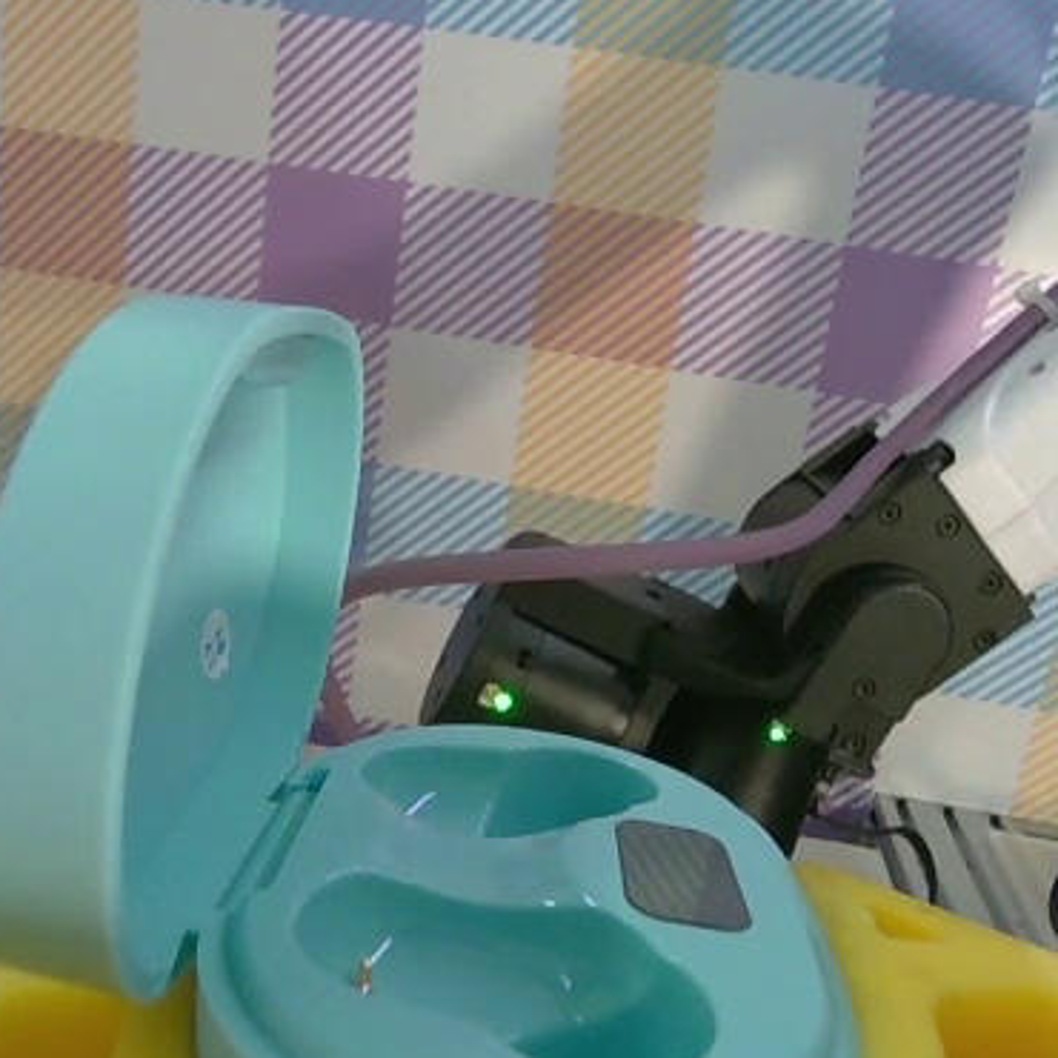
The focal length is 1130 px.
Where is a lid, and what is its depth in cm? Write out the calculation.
Pixel: (161, 401)
Edge pixels: (61, 975), (233, 304)
Apparent span = √((233 - 61)² + (975 - 304)²) = 693 px
True span ≈ 4.2 cm
Distance = focal length × true span / apparent span = 1130 × 4.2 / 693 = 6.8 cm
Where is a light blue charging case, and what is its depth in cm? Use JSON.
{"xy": [510, 962], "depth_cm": 7.9}
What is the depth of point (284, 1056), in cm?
6.6
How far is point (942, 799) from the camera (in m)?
0.726
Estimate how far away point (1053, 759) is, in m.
0.710
